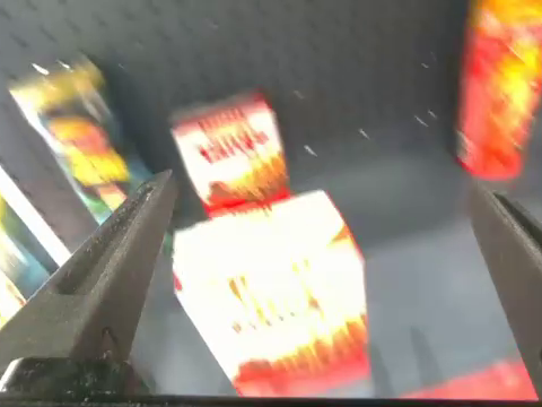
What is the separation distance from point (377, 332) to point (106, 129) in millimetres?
316

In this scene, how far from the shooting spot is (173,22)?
0.361m

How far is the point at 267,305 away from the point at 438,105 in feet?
1.274

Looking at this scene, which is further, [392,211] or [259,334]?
[392,211]

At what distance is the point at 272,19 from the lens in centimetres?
37.6

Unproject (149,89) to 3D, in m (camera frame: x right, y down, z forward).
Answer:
(-0.125, -0.118, 0.391)

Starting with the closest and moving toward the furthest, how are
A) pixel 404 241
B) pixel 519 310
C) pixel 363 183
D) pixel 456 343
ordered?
1. pixel 519 310
2. pixel 456 343
3. pixel 404 241
4. pixel 363 183

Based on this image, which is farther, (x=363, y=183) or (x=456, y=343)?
(x=363, y=183)

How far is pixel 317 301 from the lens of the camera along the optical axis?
20.9 cm

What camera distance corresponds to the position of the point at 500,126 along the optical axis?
15.54 inches

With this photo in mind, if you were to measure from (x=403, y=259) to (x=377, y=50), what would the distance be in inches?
9.30

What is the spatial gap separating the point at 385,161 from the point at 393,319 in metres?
0.249

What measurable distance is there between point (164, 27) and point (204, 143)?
115mm

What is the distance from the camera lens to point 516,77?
36.5 cm

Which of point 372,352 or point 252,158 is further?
point 252,158

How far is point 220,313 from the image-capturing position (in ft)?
0.657

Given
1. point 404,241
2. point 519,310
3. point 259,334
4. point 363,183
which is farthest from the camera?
point 363,183

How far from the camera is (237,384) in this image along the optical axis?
0.798 feet

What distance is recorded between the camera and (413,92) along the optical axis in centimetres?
45.1

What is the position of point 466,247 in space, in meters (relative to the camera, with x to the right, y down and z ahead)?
(0.187, 0.042, 0.341)

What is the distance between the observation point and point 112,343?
3.17 inches

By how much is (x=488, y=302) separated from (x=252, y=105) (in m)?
0.290

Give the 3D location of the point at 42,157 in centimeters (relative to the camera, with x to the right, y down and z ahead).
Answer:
(-24.5, -4.9, 40.9)
